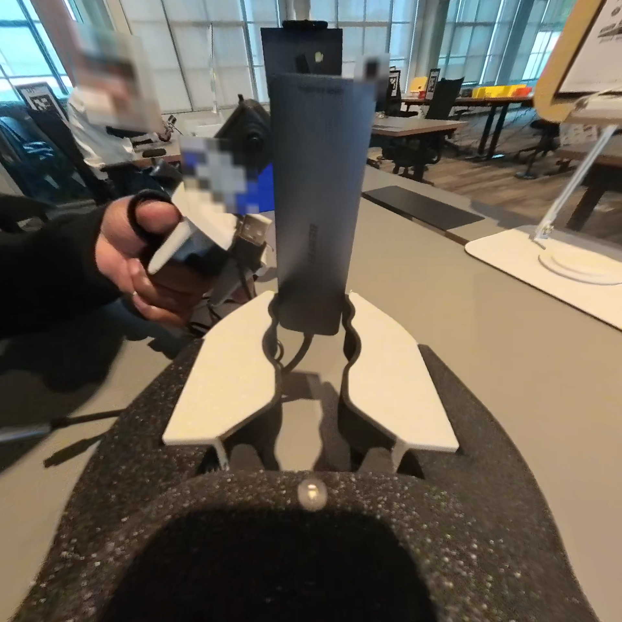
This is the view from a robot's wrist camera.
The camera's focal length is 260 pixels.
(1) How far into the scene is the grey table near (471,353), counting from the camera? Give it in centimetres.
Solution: It's roughly 23.8 centimetres from the lens.
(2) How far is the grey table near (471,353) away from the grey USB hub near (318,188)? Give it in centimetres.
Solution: I get 22.0 centimetres.
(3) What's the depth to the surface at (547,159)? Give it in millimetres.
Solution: Estimated at 3781 millimetres.
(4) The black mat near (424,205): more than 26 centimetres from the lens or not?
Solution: yes
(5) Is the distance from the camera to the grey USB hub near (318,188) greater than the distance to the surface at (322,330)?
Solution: no
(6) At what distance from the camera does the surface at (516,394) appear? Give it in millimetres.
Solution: Approximately 205 millimetres.
